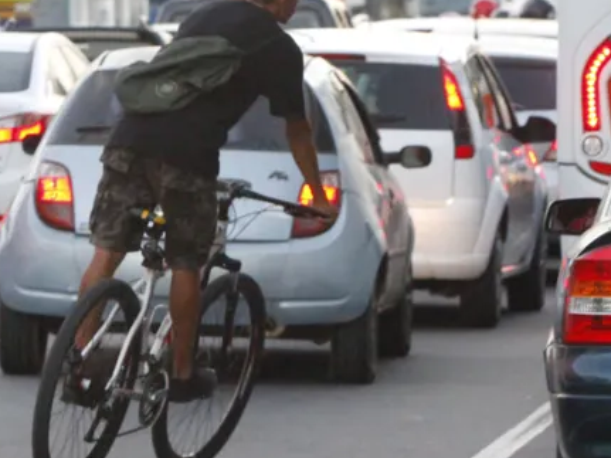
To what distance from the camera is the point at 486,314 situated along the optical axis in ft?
58.2

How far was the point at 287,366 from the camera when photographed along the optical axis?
602 inches

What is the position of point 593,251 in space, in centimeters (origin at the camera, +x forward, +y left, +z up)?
(892, -80, -6)

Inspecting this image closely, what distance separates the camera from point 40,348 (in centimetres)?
1459

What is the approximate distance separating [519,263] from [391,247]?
13.6ft

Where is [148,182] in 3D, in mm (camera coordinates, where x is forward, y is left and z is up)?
(10588, 522, 155)

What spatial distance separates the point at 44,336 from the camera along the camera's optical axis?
1463 cm

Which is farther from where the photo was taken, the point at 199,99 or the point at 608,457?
the point at 199,99

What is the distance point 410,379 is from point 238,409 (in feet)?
11.5

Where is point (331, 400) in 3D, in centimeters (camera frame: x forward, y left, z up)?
(1367, -11, -73)

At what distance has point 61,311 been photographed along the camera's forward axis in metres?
14.1

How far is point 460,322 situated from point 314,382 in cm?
354

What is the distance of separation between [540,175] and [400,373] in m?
5.07

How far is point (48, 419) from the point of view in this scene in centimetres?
1003

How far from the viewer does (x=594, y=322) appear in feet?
29.1

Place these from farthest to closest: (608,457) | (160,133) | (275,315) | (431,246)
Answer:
(431,246)
(275,315)
(160,133)
(608,457)

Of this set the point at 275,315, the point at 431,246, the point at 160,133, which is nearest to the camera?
the point at 160,133

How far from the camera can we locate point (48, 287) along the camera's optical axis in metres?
14.2

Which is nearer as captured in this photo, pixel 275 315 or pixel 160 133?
pixel 160 133

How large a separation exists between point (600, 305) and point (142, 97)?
88.7 inches

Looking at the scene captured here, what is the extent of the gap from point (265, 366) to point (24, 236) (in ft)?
5.31

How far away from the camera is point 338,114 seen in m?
14.6

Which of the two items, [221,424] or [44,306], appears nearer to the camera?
[221,424]
